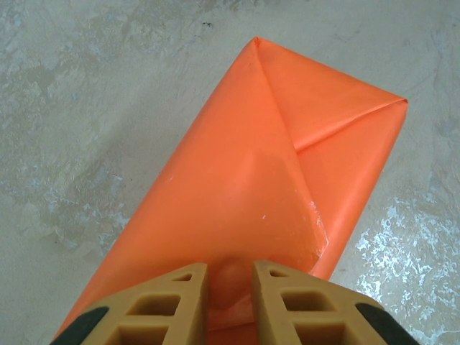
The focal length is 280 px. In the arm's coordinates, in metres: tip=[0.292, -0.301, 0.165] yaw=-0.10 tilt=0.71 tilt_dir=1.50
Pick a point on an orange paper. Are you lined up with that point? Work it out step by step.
Orange paper: pixel (269, 179)
Going straight down, the gripper lands at: (229, 272)
Offset right in the image ≈ 0.013 m
Offset up in the image ≈ 0.030 m
Image right, in the arm's axes = (cos(yaw), sin(yaw)) = (cos(-0.10), sin(-0.10)) = (0.995, -0.100)
Image up, in the arm's axes = (-sin(yaw), cos(yaw)) = (0.100, 0.995)
Move = offset right * image right + offset up * image up = 0.013 * (0.995, -0.100) + 0.030 * (0.100, 0.995) = (0.016, 0.029) m
Goal = tip + move = (0.292, -0.301) + (0.016, 0.029) = (0.308, -0.272) m
Distance to move = sqrt(0.016^2 + 0.029^2) = 0.033 m
Lined up (within 0.02 m)? 0.033 >= 0.02, so no
